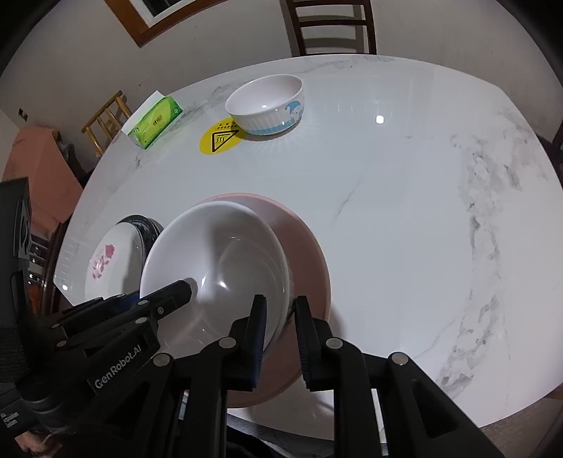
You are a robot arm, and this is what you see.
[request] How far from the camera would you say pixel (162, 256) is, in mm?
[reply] approx. 149 millimeters
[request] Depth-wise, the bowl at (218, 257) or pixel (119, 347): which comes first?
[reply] pixel (119, 347)
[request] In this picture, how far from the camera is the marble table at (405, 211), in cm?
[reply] approx. 19.7 centimeters
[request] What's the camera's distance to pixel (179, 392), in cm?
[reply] approx. 6.1 centimeters
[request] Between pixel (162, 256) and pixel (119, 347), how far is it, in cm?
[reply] approx. 9.5 centimeters
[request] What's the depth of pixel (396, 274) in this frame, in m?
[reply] approx. 0.180 meters
